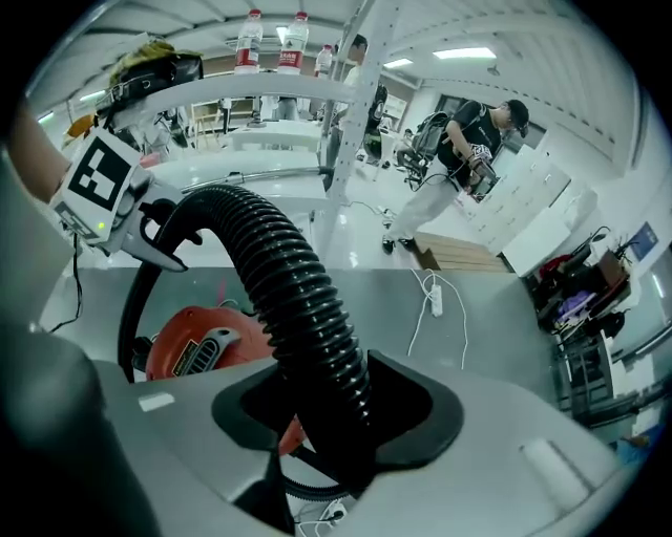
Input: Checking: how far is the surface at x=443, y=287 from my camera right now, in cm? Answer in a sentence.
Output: The surface at x=443, y=287 sits about 97.3cm away.
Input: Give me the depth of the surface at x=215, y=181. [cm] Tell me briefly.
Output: About 47.4cm from the camera.
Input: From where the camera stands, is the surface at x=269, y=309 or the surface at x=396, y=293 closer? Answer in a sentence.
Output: The surface at x=269, y=309 is the nearer one.
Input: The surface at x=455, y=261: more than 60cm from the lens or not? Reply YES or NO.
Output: YES
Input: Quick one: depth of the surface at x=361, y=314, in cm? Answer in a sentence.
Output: That's 74.0cm.
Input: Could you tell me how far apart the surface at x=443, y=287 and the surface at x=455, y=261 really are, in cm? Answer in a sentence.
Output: That's roughly 67.2cm.
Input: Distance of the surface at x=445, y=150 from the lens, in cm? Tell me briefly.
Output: Somewhere near 77.7cm.
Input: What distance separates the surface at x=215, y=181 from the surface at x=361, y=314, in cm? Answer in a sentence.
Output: That's roughly 84.4cm.
